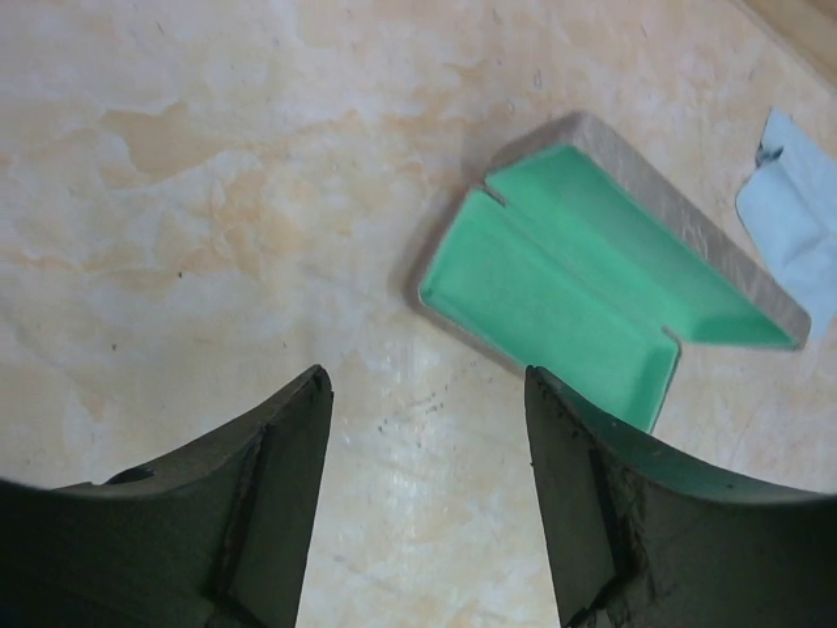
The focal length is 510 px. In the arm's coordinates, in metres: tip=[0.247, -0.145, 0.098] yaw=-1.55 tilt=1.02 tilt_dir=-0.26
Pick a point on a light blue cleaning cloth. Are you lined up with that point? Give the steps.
Light blue cleaning cloth: at (786, 203)
Spot straight below the gripper: (351, 373)
Gap right in the picture ≈ 0.310 m
Gap up in the picture ≈ 0.115 m
Picture right, in the arm's axes = (cos(yaw), sin(yaw)) = (cos(-1.55), sin(-1.55)) = (0.021, -1.000)
Picture up, in the arm's axes = (-sin(yaw), cos(yaw)) = (1.000, 0.021)
Move = gap right × picture right + gap up × picture up = 0.310 × (0.021, -1.000) + 0.115 × (1.000, 0.021) = (0.122, -0.308) m
Goal = tip + move = (0.247, -0.145) + (0.122, -0.308) = (0.369, -0.453) m
Distance to move = √(0.122² + (-0.308)²) = 0.331 m
Lined up (within 0.02 m)? 0.331 ≥ 0.02, so no
